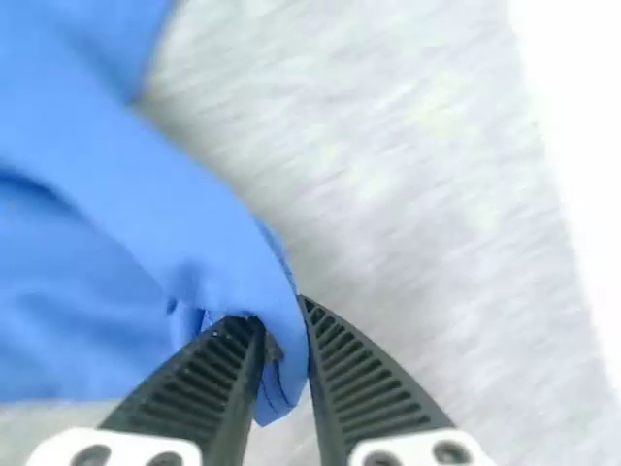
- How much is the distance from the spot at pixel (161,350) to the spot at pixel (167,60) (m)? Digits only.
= 0.127
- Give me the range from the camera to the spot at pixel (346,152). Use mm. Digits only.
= 236
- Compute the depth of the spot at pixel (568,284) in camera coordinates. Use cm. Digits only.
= 30.6
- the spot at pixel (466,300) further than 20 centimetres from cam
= Yes
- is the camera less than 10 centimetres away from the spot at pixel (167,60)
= No
